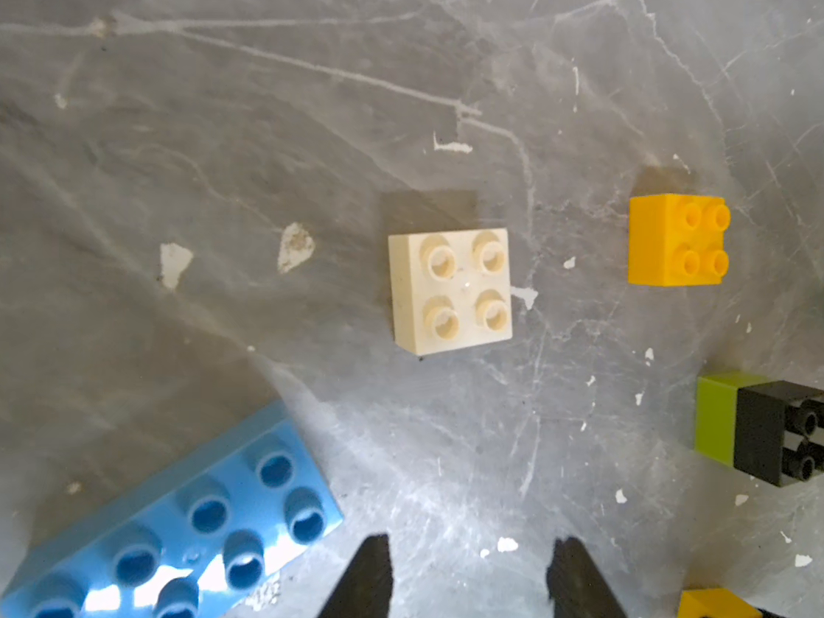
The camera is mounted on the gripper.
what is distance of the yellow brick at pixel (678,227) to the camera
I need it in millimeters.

177 mm

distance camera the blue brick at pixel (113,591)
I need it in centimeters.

10.8 cm

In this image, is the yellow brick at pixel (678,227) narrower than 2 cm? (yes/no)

No

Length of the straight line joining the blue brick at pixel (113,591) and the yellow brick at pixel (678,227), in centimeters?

18.8 cm

